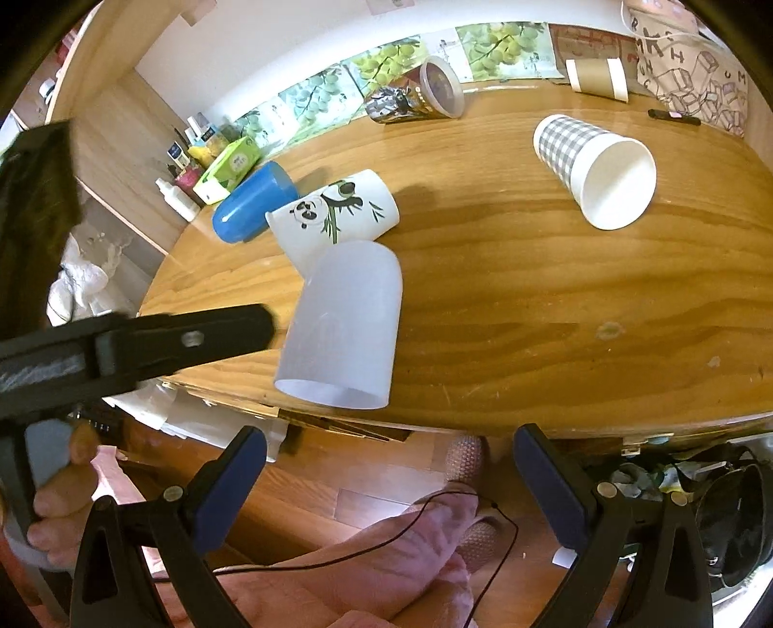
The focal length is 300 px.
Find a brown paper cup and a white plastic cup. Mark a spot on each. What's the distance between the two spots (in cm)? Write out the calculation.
Brown paper cup: pixel (428, 92), depth ≈ 24.2 cm
White plastic cup: pixel (336, 361), depth ≈ 13.0 cm
Gap in the image plane ≈ 29.0 cm
Depth gap = 24.2 - 13.0 = 11.2 cm
Straight-line distance = √(gap in the image plane² + depth gap²) = √(29.0² + 11.2²) = 31.1 cm
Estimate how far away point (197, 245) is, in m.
0.415
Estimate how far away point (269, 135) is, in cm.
50.9
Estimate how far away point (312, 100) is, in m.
0.427
